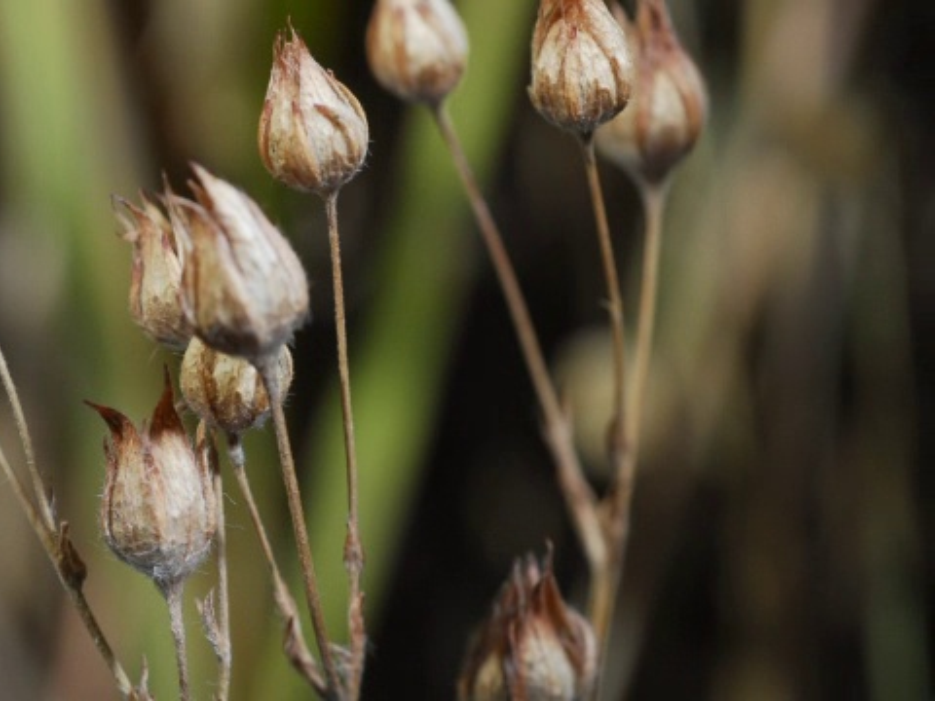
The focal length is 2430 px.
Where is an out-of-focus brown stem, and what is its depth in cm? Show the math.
Position in the image: (534, 361)
Endpoints: (441, 104), (600, 567)
Span in pixels = √((600 − 441)² + (567 − 104)²) = 490 px
True span ≈ 2.2 cm
Depth = focal length × true span / span in pixels = 2430 × 2.2 / 490 = 10.9 cm
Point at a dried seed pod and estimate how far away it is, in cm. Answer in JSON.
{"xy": [156, 495], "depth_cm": 9.1}
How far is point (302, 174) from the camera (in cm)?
9.5
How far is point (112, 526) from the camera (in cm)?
9.1
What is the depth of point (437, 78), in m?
0.104
